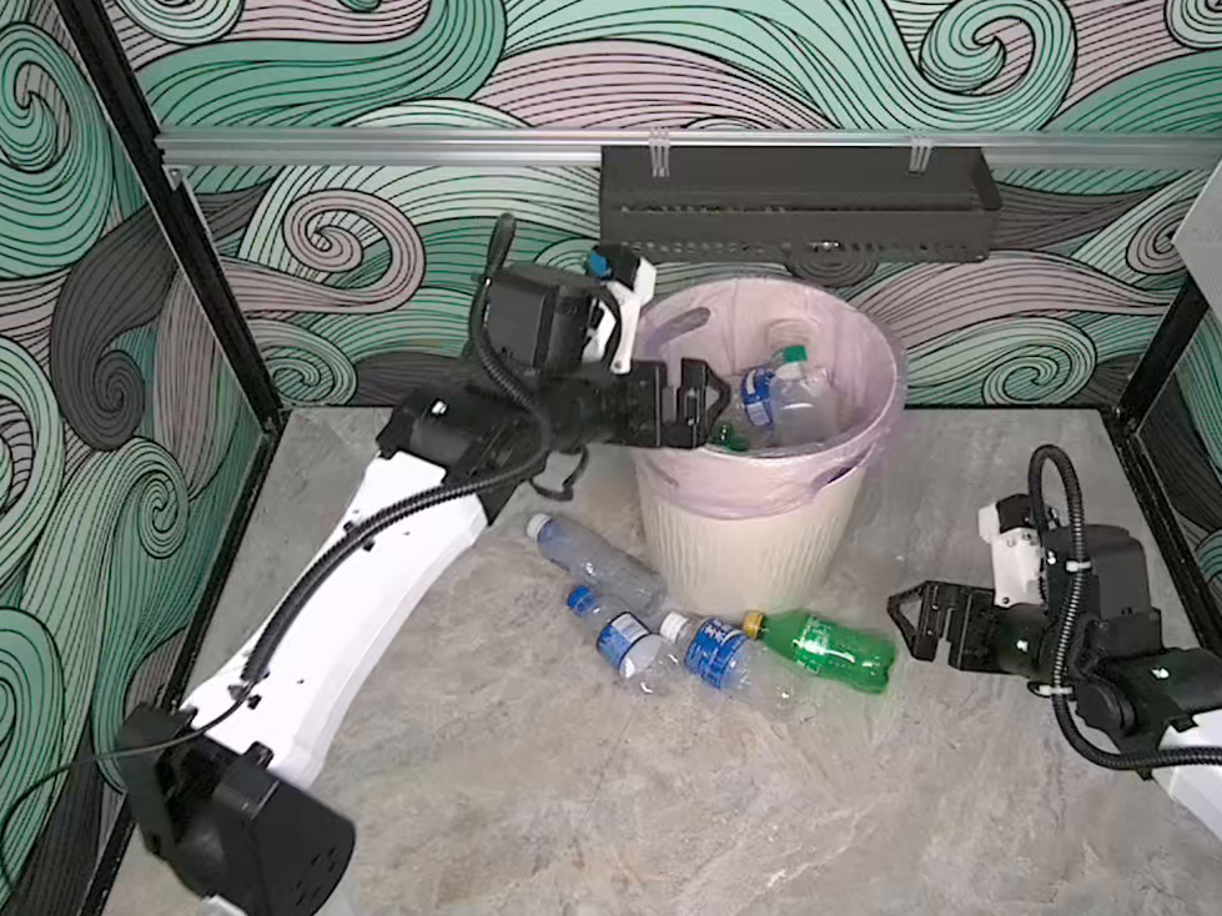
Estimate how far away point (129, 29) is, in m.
0.888
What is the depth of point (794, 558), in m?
0.922
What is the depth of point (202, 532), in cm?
111.4
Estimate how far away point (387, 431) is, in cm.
53.1
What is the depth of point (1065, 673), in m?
0.615
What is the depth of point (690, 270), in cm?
108.4
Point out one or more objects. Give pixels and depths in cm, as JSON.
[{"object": "clear bottle white cap", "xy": [589, 559], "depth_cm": 102.5}]
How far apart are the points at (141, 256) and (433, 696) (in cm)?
57.2
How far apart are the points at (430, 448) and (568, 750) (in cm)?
50.0
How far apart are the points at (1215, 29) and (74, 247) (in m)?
1.127
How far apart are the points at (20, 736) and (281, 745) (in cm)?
53.7
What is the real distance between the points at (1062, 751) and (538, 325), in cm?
71.6
